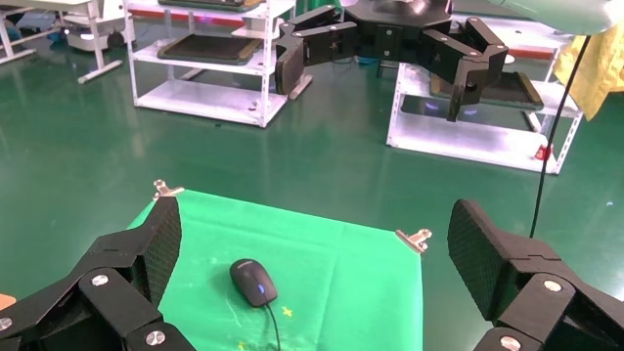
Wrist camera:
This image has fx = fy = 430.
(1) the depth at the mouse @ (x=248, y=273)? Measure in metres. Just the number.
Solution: 0.72
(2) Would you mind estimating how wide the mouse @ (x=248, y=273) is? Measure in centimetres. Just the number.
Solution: 6
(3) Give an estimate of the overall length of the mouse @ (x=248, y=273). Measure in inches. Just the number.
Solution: 4
